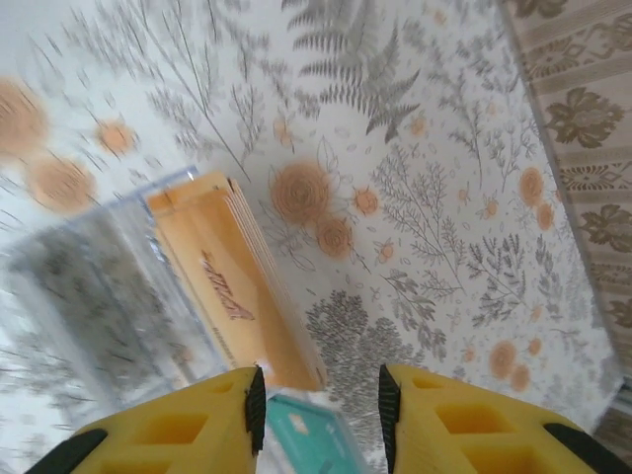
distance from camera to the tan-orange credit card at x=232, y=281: 148 mm
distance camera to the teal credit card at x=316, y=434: 170 mm
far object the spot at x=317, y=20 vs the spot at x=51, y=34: the spot at x=317, y=20
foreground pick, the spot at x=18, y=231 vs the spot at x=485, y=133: the spot at x=18, y=231
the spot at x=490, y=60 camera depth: 358 mm
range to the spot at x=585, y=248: 488 mm
